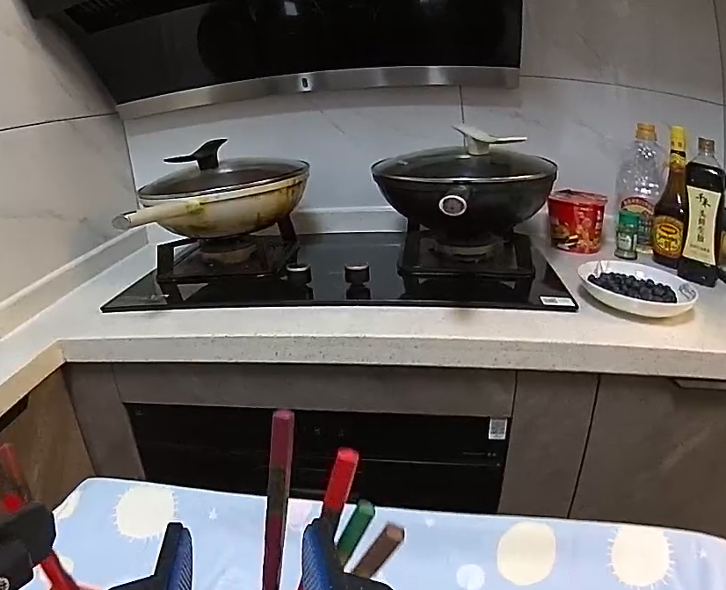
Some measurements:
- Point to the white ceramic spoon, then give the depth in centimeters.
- No white ceramic spoon in view, so I can't say.
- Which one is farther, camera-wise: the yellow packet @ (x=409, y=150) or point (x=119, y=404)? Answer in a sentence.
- I don't see the yellow packet anywhere in the frame.
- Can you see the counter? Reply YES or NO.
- YES
